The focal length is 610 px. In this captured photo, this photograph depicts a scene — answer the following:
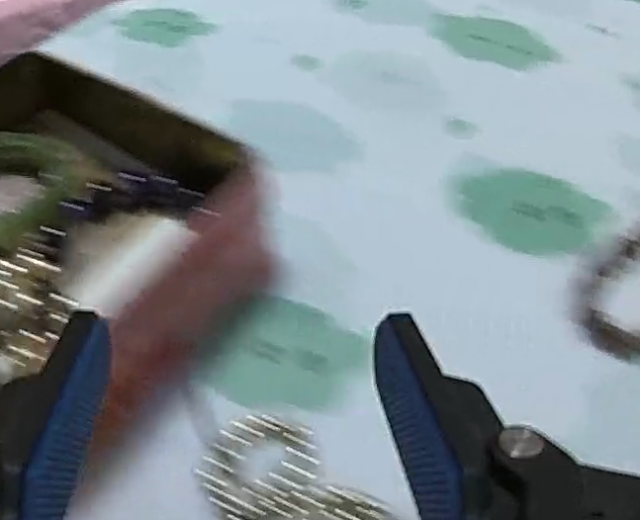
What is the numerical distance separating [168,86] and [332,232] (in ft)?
0.416

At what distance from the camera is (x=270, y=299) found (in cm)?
21.6

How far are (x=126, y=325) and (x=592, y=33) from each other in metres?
0.289

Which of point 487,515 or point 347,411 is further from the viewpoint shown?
point 347,411

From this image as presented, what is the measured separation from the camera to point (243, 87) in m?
0.292

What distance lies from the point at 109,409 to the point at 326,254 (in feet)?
0.320

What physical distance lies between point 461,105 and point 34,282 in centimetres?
20.1

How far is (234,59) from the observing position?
0.306 metres

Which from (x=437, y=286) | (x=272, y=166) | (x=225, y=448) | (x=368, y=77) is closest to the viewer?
(x=225, y=448)

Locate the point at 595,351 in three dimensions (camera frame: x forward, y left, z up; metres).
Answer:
(0.192, -0.095, -0.034)

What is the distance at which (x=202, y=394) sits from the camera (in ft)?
0.625

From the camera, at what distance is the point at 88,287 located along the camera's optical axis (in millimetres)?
215

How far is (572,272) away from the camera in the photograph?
21.3 cm

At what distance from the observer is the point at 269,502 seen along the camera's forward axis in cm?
16.7

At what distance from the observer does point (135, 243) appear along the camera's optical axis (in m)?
0.230

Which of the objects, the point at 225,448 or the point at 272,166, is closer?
the point at 225,448

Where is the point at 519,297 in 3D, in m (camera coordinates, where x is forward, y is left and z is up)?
(0.209, -0.072, -0.015)

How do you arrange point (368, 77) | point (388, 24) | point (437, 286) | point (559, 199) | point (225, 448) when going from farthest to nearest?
1. point (388, 24)
2. point (368, 77)
3. point (559, 199)
4. point (437, 286)
5. point (225, 448)

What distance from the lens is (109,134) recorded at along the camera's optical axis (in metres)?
0.254

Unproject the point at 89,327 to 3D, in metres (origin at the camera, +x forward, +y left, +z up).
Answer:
(0.105, 0.042, -0.013)

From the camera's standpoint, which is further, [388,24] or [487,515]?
[388,24]

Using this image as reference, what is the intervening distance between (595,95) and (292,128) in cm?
15.2
